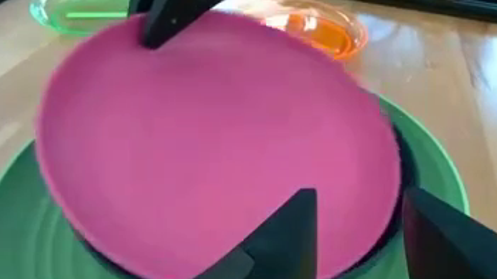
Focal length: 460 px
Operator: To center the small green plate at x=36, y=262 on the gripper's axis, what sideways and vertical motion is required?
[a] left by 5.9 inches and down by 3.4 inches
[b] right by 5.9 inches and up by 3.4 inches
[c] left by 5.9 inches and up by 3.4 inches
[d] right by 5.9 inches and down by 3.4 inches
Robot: a
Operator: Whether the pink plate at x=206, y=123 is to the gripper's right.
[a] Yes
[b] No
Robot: b
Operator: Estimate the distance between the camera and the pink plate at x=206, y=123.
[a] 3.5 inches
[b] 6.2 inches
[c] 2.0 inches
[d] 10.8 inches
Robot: d
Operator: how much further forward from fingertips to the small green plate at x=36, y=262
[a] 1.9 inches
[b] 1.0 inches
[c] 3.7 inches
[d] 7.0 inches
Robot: c
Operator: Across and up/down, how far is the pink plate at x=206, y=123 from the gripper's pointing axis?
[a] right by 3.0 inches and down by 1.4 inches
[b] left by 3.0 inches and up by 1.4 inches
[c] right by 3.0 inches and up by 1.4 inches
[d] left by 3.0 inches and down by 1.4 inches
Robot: d
